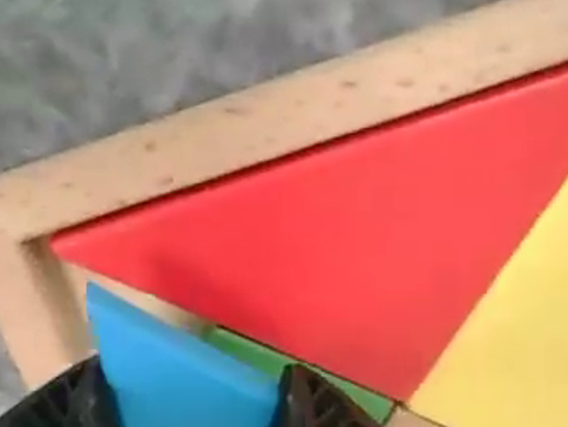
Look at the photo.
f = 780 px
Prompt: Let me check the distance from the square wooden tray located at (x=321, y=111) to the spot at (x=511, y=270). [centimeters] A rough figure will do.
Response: 4 cm

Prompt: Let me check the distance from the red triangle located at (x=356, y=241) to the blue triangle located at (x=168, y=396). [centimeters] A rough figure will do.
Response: 4 cm

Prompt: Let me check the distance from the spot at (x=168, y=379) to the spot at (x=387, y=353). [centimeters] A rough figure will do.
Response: 4 cm

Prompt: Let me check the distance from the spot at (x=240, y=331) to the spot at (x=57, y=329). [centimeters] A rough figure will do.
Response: 3 cm

